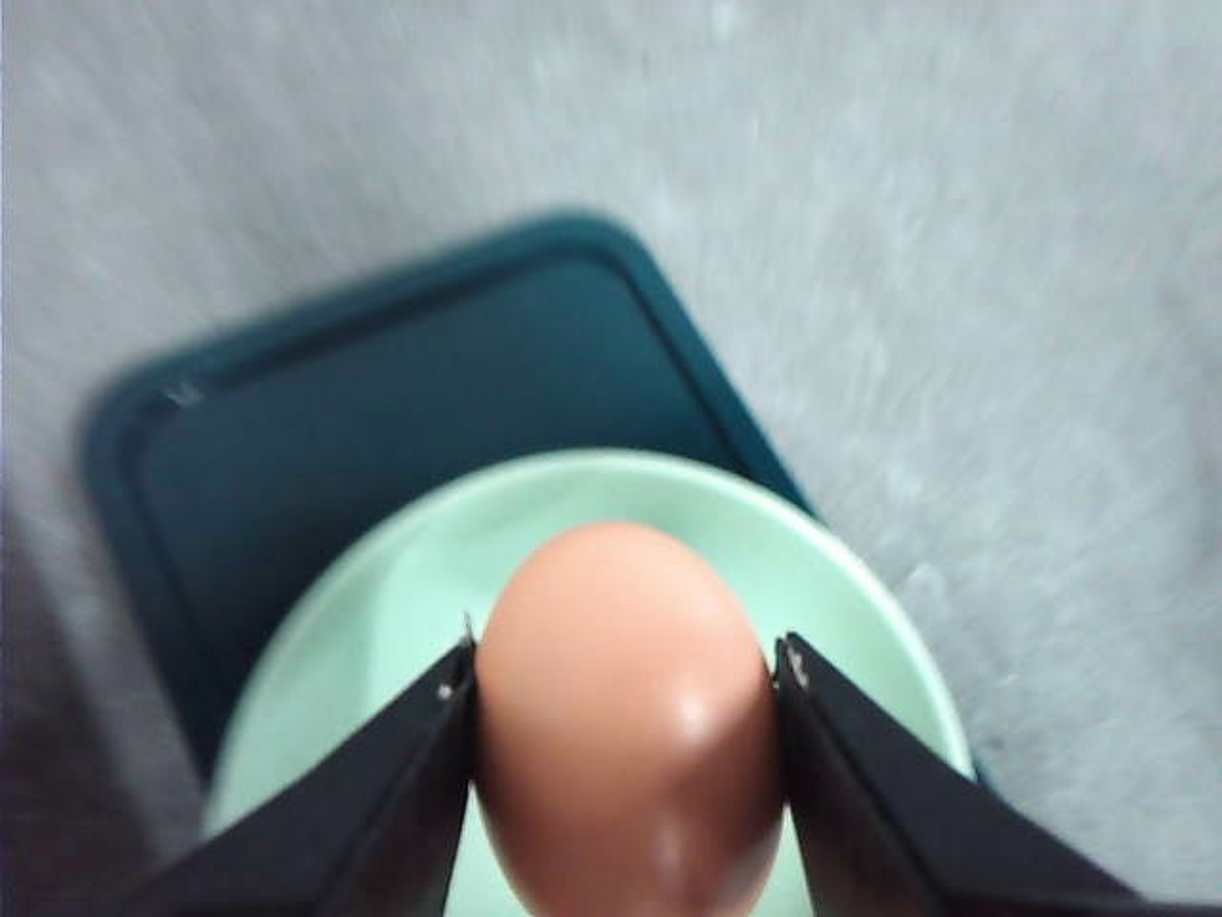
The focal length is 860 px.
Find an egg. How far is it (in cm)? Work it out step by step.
Position in the image: (631, 746)
Endpoints: (478, 719), (776, 719)
Size in pixels = 776 - 478 = 298 px
Real size ~ 3.8 cm
Depth = focal length * real size / size in pixels = 860 * 3.8 / 298 = 11.0 cm
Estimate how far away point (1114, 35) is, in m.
0.34
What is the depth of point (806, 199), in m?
0.29
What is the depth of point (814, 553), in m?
0.18
